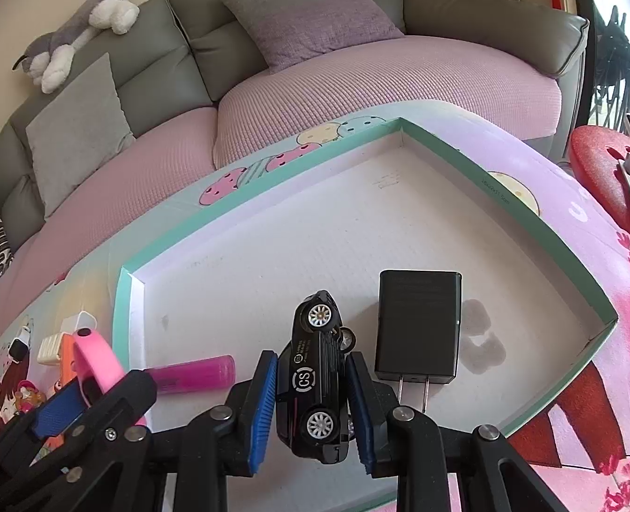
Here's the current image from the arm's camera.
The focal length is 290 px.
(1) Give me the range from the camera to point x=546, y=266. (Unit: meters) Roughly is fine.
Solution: 0.13 meters.
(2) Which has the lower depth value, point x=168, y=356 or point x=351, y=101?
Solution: Point x=168, y=356.
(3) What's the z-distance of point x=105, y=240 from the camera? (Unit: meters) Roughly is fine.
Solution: 0.35 meters.
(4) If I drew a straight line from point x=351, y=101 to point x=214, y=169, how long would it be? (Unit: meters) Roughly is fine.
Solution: 0.24 meters.
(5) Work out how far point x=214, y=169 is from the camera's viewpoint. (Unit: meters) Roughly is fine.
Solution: 0.44 meters.
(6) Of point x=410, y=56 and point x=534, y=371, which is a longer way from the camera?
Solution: Point x=410, y=56.
